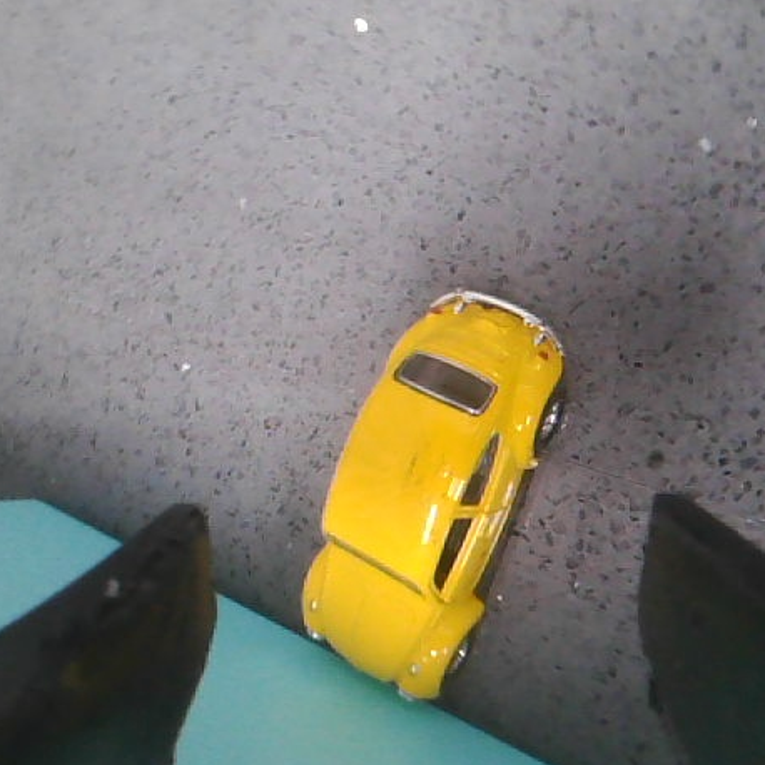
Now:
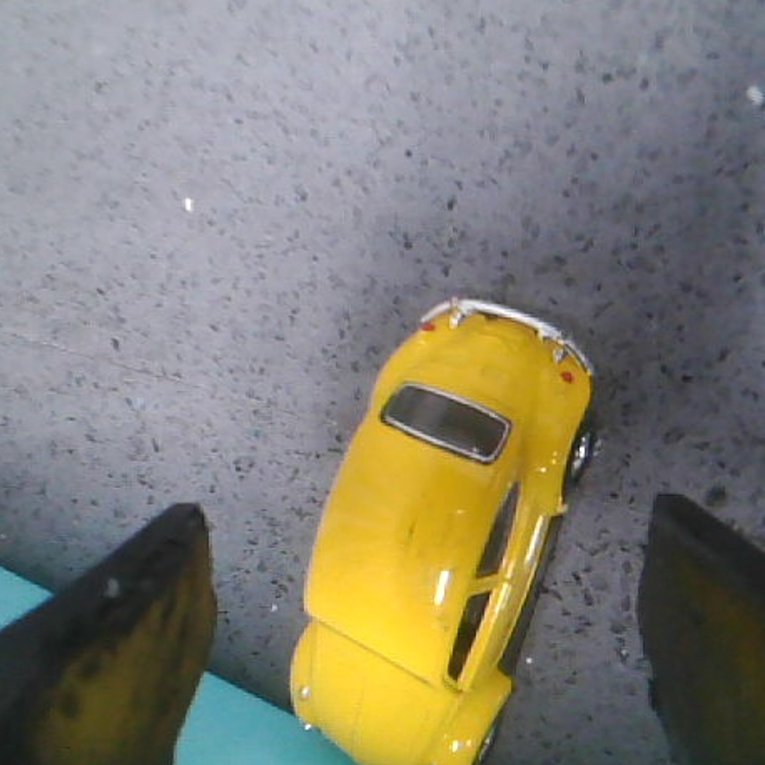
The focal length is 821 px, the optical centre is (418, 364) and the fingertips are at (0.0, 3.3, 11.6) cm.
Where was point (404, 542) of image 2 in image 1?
[406, 473]
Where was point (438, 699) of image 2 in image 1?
[424, 605]
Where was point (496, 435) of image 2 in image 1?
[485, 394]
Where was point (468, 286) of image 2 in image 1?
[470, 282]
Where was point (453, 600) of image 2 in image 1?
[441, 520]
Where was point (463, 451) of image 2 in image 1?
[457, 404]
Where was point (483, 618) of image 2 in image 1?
[464, 541]
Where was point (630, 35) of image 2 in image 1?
[612, 91]
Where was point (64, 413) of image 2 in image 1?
[118, 374]
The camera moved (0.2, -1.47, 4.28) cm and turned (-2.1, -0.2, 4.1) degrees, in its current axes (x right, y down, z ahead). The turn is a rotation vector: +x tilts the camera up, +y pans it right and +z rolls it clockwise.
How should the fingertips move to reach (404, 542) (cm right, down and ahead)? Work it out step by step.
Match in image 1: (406, 473)
Lens distortion: small
With the camera's turn undone = (406, 473) rotated by (2.1, 0.2, -4.1) degrees = (416, 443)
Parallax in y = 443 - 542 = -99 px
Pixels from centre = 443 - 364 = 79 px
Depth = (focal length · move down - pixels from centre · move ahead) / parallax = (821 · (-1.47) - 79 · 4.28) / (-99) = (-1206.87 - 338.12) / (-99) = -1544.99 / (-99) = 15.6 cm
Right of the camera = (x - centre x) · depth / focal length = (404 - 418) · 15.6 / 821 = -0.3 cm
Down from the camera = (y - centre y) · depth / focal length = (542 - 364) · 15.6 / 821 = 3.4 cm
From the fingertips = (right, down, depth) - fingertips = (-0.3, 3.4, 15.6) - (0.0, 3.3, 11.6) = (-0.3, 0.1, 4.0) cm
If I closed now, would that point be between the fingertips? no
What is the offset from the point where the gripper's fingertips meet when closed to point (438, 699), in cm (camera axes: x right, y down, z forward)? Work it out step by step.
Match in image 1: (424, 605)
Lens distortion: small
With the camera's turn undone = (424, 605) rotated by (2.1, 0.2, -4.1) degrees = (443, 572)
Parallax in y = 572 - 699 = -127 px
Pixels from centre = 572 - 364 = 208 px
Depth = (focal length · move down - pixels from centre · move ahead) / parallax = (821 · (-1.47) - 208 · 4.28) / (-127) = (-1206.87 - 890.24) / (-127) = -2097.11 / (-127) = 16.5 cm
Right of the camera = (x - centre x) · depth / focal length = (438 - 418) · 16.5 / 821 = 0.4 cm
Down from the camera = (y - centre y) · depth / focal length = (699 - 364) · 16.5 / 821 = 6.7 cm
From the fingertips = (right, down, depth) - fingertips = (0.4, 6.7, 16.5) - (0.0, 3.3, 11.6) = (0.4, 3.4, 4.9) cm
If I closed now, would that point be between the fingertips? no
